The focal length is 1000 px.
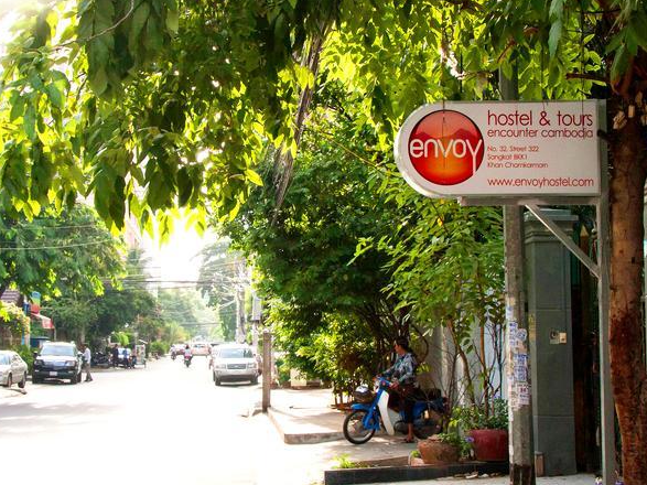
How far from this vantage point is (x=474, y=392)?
47.3 ft

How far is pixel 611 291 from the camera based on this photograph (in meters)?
6.71

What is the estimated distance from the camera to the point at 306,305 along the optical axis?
2001 cm

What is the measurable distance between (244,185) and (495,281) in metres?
5.80

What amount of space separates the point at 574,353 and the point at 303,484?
3.81 meters

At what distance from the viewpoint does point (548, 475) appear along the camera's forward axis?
12.1 meters

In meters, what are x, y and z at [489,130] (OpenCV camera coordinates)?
(1.18, -0.80, 7.19)

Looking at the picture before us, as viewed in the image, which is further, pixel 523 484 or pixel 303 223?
pixel 303 223

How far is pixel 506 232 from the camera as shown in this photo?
9.50 metres

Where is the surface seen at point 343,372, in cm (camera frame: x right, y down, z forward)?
(44, 293, 2268)

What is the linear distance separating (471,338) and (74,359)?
34613 millimetres

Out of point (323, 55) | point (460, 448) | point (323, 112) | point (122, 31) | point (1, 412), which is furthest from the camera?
point (1, 412)

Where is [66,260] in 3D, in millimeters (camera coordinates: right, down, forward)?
(-10088, 714, 38945)

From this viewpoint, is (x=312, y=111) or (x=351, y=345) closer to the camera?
(x=312, y=111)

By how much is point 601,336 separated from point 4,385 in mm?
34548

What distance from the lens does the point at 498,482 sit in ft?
40.0

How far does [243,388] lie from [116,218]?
37032 mm

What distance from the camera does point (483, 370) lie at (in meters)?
13.7

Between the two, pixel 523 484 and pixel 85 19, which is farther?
pixel 523 484

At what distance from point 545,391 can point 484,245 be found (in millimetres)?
1925

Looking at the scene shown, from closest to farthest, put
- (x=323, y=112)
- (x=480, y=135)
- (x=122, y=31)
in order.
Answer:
(x=122, y=31)
(x=480, y=135)
(x=323, y=112)

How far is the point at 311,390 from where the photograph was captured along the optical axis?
3734 centimetres

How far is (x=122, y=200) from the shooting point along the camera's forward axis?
5652 mm
